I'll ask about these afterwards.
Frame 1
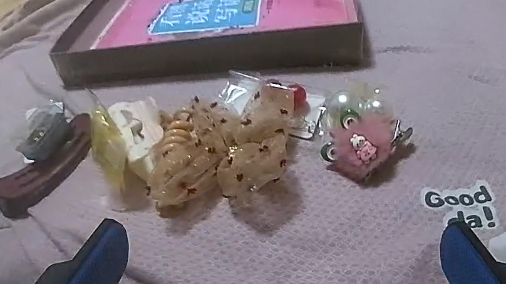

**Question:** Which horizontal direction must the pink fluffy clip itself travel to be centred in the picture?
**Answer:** left

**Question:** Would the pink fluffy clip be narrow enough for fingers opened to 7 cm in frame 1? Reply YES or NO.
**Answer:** YES.

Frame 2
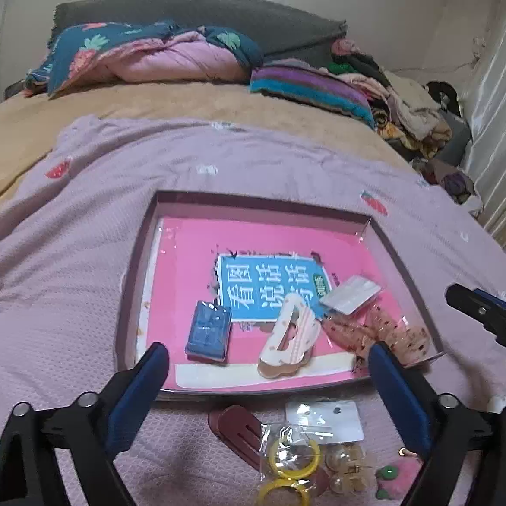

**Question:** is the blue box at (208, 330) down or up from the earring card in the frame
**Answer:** up

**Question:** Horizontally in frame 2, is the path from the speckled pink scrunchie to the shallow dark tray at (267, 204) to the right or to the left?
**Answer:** left

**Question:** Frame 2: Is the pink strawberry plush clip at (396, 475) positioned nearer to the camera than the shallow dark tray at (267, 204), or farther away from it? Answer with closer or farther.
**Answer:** closer

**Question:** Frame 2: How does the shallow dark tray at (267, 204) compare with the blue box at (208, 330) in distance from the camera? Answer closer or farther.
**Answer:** farther

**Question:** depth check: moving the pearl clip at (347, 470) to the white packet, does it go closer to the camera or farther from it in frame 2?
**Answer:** farther

